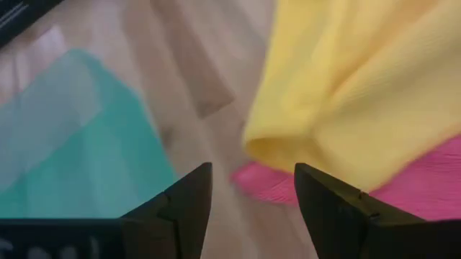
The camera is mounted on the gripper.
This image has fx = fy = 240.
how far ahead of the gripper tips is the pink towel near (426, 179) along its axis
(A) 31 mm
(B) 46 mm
(A) 31 mm
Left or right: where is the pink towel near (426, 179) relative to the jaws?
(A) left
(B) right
(B) right
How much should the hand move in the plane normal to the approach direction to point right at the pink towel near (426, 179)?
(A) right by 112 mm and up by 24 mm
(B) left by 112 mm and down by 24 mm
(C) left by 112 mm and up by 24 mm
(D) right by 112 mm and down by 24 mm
(D) right by 112 mm and down by 24 mm
